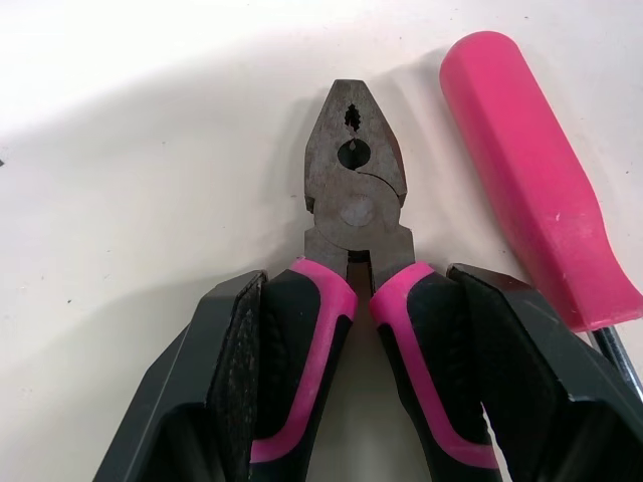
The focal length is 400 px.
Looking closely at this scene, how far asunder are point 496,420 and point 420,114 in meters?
0.087

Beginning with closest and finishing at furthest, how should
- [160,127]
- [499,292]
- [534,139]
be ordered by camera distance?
1. [499,292]
2. [534,139]
3. [160,127]

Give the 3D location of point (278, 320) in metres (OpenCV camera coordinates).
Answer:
(-0.010, 0.016, 0.083)

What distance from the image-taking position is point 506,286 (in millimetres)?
78

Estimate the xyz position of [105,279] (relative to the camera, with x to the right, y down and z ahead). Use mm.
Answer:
(-60, 10, 106)

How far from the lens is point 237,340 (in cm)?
7.2

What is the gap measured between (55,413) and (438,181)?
11.7cm

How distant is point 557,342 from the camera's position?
0.063 metres

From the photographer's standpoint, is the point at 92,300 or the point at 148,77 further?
the point at 148,77

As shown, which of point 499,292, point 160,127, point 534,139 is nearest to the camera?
point 499,292

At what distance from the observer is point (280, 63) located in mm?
129

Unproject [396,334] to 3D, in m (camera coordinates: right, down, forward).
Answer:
(0.014, 0.018, 0.079)

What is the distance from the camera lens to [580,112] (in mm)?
120

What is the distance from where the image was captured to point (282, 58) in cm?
13.0

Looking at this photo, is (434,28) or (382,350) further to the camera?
(434,28)

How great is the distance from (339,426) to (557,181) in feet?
0.258

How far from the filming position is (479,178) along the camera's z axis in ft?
0.372

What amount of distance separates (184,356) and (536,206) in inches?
3.30

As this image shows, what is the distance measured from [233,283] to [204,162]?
46 millimetres

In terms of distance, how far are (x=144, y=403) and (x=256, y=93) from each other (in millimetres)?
97

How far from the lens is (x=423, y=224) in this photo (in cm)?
11.1

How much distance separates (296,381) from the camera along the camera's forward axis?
0.077 metres
